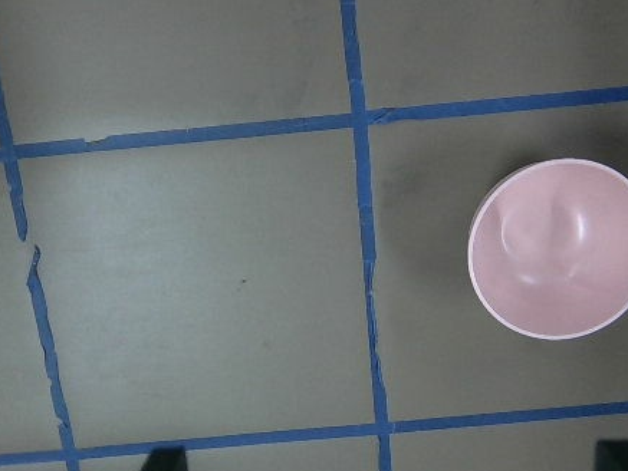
Give me the depth of the point at (370,272). A rough figure will do.
Answer: 19 inches
Has the point at (309,349) got more than 10 inches of space between it and the camera?
Answer: Yep
Camera distance of the point at (160,295)? A rough figure will do.
Answer: 19 inches
Can you measure the point at (160,295) to the point at (395,164)? A rough figure will do.
Answer: 8 inches
Where along the depth axis is the point at (32,264), counting from the camera? A rough figure will do.
Answer: 19 inches
the depth at the point at (395,164)? A rough figure will do.
Answer: 18 inches
Tell me how far into the scene the point at (587,418) sits, measured from the camera. A rough figure will do.
Answer: 20 inches
Report the depth value at the point at (572,111). A rough figure will do.
Answer: 18 inches
